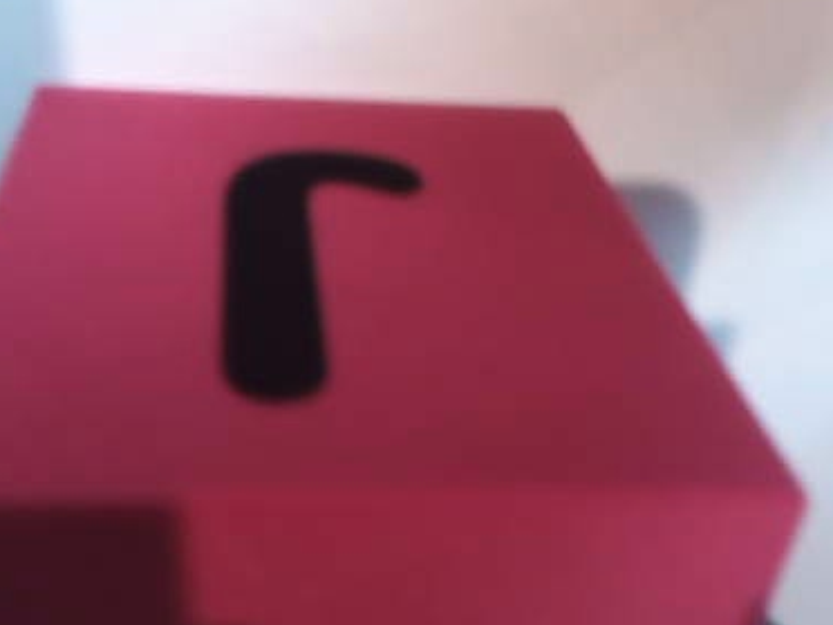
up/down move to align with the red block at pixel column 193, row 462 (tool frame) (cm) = up by 3.9
